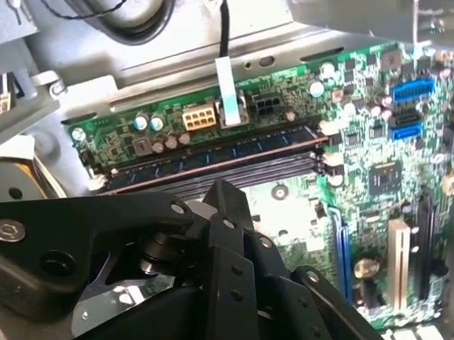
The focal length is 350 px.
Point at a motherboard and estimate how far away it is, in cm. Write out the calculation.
Location: (343, 144)
Opposite edges: (70, 135), (453, 196)
Size in pixels = sqrt((453 - 70)**2 + (196 - 135)**2) = 388 px
Real size ~ 26.2 cm
Depth = focal length * real size / size in pixels = 350 * 26.2 / 388 = 23.6 cm
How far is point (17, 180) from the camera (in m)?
0.246
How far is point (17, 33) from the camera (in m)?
0.151
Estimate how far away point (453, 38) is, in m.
0.072
